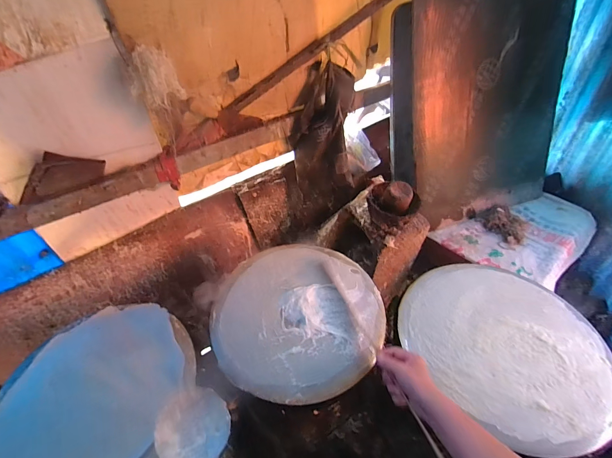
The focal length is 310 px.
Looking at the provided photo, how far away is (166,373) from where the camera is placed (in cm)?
59.5

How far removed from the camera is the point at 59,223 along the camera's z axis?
69.8 cm

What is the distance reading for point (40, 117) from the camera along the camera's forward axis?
0.562 metres

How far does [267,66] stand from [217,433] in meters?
0.734

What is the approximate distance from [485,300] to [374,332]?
0.833 ft

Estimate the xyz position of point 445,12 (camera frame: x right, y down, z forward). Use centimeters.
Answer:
(34.1, -53.4, 78.4)

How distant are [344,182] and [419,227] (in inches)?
10.29

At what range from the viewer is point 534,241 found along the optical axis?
1.012 m

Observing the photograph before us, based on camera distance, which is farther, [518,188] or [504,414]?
[518,188]

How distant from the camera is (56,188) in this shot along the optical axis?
24.27 inches

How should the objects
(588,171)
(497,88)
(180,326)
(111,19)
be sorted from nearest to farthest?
(111,19), (180,326), (497,88), (588,171)

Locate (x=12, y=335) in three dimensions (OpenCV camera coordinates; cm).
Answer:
(-76.8, 27.9, 78.2)

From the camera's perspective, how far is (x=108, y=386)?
57.5 cm

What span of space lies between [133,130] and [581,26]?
3.966ft

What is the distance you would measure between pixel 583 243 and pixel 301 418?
1.042 m

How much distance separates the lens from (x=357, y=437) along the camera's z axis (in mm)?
974

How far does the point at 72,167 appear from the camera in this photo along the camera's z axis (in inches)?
24.04

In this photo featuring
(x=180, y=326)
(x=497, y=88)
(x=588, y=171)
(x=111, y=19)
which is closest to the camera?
(x=111, y=19)

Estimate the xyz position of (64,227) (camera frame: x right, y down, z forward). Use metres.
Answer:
(-0.570, -0.004, 0.708)

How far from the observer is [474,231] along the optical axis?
1.044 meters

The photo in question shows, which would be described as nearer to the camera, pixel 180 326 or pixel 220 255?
pixel 180 326

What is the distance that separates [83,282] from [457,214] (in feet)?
3.748
